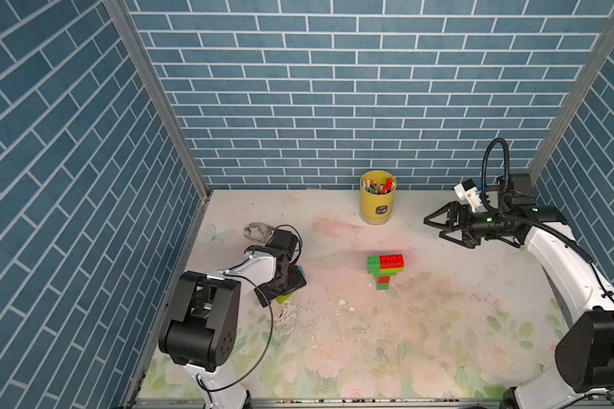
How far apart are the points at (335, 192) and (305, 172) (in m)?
0.132
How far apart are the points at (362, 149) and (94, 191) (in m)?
0.741
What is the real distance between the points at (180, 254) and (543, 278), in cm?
116.0
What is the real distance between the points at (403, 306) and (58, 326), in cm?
77.4
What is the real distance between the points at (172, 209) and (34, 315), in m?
0.520
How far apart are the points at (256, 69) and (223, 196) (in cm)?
49.5
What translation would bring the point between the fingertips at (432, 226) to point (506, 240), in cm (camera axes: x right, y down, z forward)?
12.0, 2.6, -12.5
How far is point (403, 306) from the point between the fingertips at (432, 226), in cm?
27.4
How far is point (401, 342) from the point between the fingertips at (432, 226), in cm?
32.2
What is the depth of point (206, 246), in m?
1.092
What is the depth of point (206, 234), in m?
1.117
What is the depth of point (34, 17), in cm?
58.9
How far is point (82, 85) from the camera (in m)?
0.703
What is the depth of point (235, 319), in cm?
52.4
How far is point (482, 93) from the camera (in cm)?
98.0
